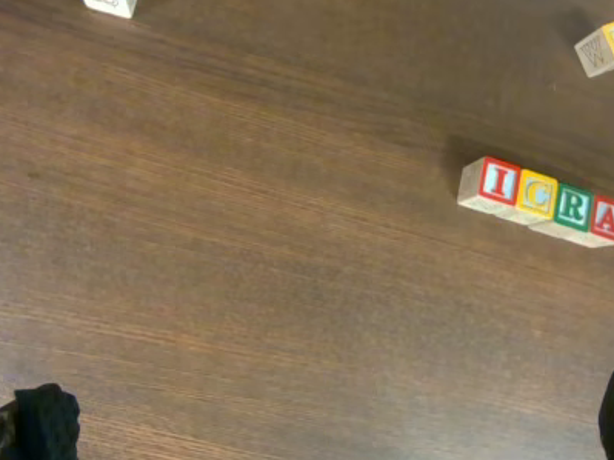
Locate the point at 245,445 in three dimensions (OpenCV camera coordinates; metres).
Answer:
(-0.038, 0.135, 0.314)

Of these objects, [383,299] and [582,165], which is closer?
[383,299]

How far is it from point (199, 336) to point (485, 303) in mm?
204

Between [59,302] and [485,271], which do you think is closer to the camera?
[59,302]

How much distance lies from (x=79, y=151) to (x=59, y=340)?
11.8 cm

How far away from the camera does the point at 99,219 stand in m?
0.32

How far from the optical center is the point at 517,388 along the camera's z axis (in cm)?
35.6

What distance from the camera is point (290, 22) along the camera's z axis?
0.36m

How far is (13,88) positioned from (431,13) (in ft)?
0.99

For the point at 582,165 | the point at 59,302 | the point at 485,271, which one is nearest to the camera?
the point at 59,302

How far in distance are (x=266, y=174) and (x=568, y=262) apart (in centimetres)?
24.2

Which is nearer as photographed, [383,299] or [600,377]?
[383,299]

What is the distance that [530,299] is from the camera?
1.209 feet

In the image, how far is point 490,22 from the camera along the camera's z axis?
0.40 metres

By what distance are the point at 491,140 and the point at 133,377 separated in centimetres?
30.5

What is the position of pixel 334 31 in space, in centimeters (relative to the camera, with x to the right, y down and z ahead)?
(2.1, -14.7, 37.0)

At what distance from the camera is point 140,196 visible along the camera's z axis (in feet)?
1.06

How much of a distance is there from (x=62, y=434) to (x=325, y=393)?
0.26 m

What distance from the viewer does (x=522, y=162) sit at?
15.12 inches

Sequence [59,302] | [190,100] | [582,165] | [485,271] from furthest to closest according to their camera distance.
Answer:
[582,165]
[485,271]
[190,100]
[59,302]

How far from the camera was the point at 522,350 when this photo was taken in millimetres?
361

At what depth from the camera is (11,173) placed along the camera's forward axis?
31.2cm

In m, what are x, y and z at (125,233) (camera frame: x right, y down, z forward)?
(-0.114, 0.002, 0.319)
